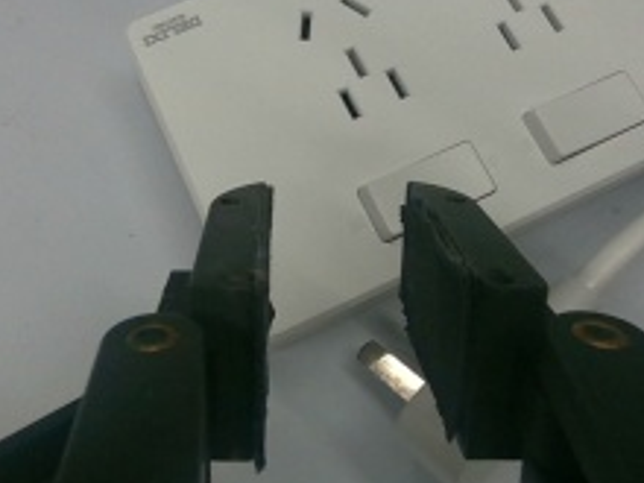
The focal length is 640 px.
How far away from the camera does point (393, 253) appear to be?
143mm

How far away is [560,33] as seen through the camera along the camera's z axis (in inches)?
6.20

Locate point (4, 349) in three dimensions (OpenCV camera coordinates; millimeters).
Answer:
(-79, 27, 155)

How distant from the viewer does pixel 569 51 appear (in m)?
0.156

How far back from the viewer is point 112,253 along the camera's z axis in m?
0.162

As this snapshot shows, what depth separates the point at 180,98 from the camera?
0.147 m

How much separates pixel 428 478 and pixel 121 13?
0.150m

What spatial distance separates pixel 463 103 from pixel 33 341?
0.120 meters

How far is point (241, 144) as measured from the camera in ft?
0.477

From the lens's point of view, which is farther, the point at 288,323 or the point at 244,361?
the point at 288,323

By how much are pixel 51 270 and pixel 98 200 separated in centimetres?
2.2

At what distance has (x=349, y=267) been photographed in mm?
141

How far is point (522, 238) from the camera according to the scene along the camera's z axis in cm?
17.1

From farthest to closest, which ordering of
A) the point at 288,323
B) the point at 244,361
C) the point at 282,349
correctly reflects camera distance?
the point at 282,349, the point at 288,323, the point at 244,361

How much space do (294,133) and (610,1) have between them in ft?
0.286

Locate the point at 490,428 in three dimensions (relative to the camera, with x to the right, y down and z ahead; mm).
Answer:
(20, 22, 80)

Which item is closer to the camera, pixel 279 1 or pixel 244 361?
pixel 244 361

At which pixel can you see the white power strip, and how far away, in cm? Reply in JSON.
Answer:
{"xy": [540, 36], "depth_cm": 15.7}
